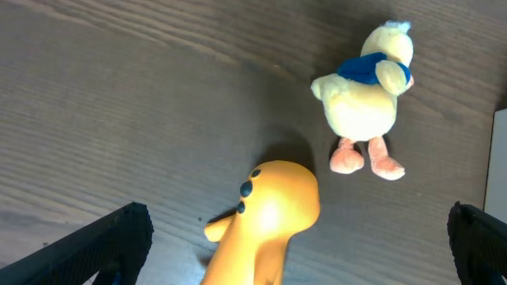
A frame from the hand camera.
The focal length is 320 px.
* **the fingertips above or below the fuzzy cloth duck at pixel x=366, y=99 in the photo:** below
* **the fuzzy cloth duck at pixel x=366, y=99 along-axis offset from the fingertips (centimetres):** 17
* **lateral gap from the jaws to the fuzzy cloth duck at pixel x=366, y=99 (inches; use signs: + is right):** +2
